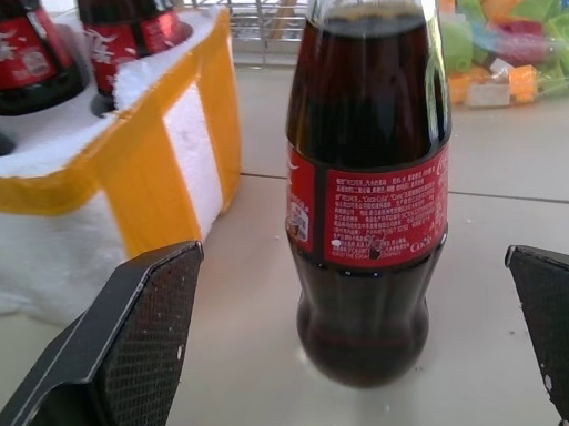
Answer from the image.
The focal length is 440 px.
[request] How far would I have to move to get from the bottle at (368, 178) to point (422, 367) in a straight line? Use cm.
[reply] About 11.2 cm.
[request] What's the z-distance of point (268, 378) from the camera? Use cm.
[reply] About 19.1 cm.
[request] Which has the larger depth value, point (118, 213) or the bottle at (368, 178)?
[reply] Point (118, 213).
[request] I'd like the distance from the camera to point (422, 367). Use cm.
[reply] About 18.7 cm.
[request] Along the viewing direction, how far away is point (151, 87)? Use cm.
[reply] About 17.9 cm.
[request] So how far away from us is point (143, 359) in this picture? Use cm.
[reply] About 6.8 cm.
